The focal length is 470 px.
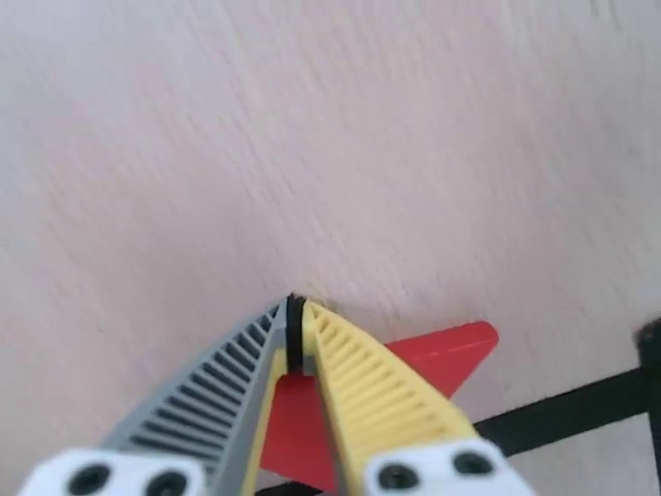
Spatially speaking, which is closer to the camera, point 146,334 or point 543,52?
point 543,52

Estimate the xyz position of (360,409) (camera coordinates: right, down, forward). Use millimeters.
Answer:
(8, 31, 87)

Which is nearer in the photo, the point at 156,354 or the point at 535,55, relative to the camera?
the point at 535,55

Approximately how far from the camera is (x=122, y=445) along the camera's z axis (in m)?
0.08

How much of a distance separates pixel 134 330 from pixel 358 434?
62 millimetres

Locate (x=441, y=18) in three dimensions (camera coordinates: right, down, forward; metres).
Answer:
(0.023, -0.041, 0.087)

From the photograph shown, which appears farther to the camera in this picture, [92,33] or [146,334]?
[146,334]

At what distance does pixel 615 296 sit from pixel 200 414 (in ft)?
0.33

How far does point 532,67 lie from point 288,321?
0.07 metres

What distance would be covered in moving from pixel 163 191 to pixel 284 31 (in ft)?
0.13

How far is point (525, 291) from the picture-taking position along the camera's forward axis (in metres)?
0.11

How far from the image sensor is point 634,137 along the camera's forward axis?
0.10 m

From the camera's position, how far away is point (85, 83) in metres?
0.09

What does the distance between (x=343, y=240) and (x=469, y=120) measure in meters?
0.04

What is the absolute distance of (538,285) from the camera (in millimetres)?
112

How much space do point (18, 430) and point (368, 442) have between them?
0.335 feet

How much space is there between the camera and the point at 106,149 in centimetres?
9.6

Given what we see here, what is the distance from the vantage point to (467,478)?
7.1 centimetres

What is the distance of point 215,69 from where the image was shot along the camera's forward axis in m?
0.09

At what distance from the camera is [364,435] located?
82 millimetres

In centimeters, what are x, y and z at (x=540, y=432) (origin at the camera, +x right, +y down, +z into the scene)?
(6.3, 5.4, 13.4)
